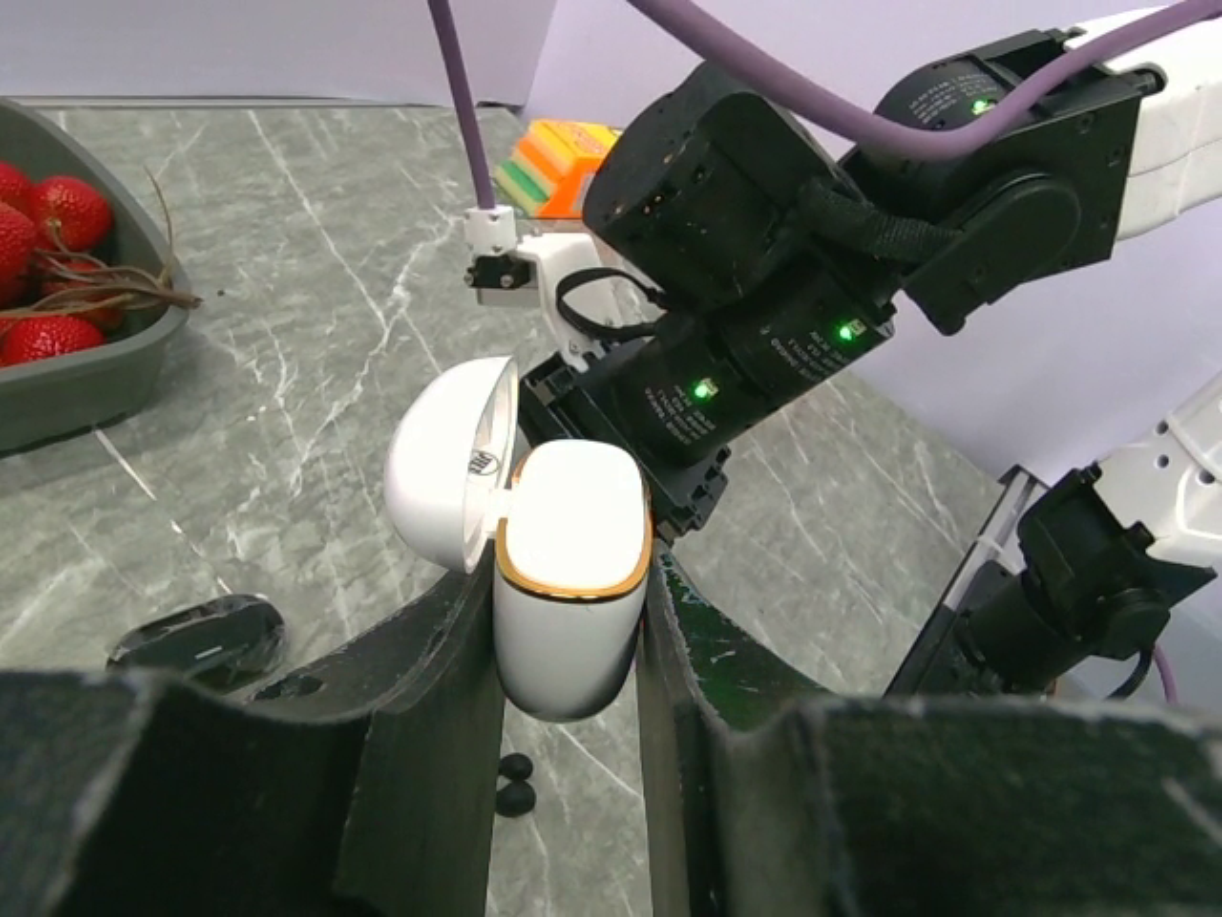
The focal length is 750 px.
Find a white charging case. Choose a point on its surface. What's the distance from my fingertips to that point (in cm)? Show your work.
Where the fingertips would meet: at (578, 552), depth ≈ 14.9 cm
White charging case: at (566, 524), depth ≈ 11.2 cm
Ahead = object depth − fingertip depth = 11.2 − 14.9 = -3.7 cm
Right of the fingertips ≈ 0.0 cm
Down from the fingertips ≈ -0.9 cm
Straight-line distance = √(ahead² + right² + down²) = √((-3.7)² + 0.0² + (-0.9)²) = 3.8 cm
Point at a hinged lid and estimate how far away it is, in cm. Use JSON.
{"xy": [451, 447], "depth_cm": 10.8}
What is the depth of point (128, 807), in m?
0.033
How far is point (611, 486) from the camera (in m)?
0.121
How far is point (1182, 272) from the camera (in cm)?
60.0
